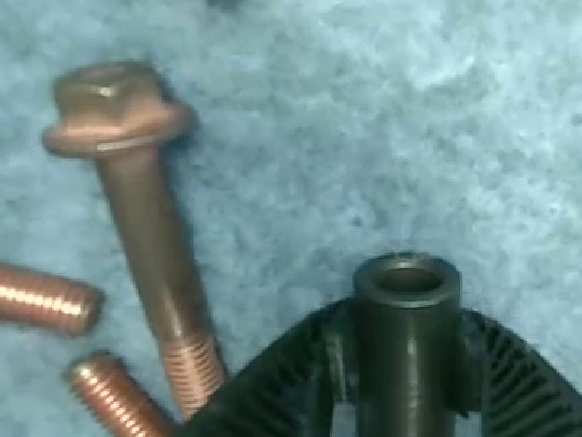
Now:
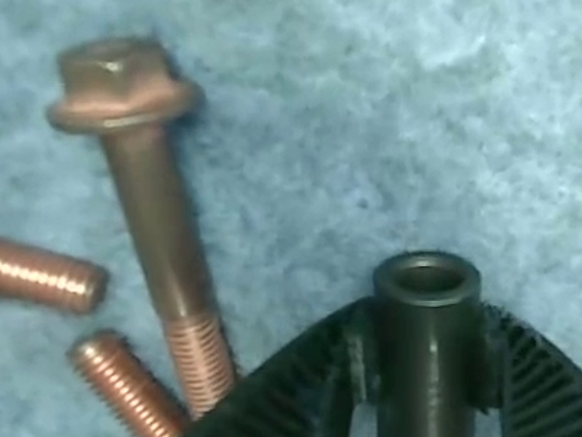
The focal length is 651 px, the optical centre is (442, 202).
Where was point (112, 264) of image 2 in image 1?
[107, 285]
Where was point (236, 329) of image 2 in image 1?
[231, 348]
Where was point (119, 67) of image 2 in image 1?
[113, 92]
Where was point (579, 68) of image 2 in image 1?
[567, 87]
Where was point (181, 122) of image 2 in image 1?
[175, 144]
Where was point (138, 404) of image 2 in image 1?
[134, 425]
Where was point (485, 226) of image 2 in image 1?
[477, 242]
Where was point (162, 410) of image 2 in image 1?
[158, 430]
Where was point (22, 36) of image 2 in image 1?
[18, 61]
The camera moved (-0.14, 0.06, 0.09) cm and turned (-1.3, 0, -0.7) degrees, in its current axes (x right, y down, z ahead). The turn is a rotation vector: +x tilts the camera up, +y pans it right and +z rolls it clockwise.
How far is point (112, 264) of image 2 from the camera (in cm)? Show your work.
In image 1: (107, 285)
Lens distortion: small
Without the rotation = (107, 285) rotated by (1.3, 0, 0.7) degrees = (107, 266)
Parallax in x = 107 - 112 = -5 px, too small to triangulate
Estimated depth ≈ 11.8 cm
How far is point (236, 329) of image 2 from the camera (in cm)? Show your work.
In image 1: (231, 348)
Lens distortion: small
Without the rotation = (231, 348) rotated by (1.3, 0, 0.7) degrees = (230, 330)
Parallax in x = 230 - 236 = -6 px, too small to triangulate
Estimated depth ≈ 12.3 cm
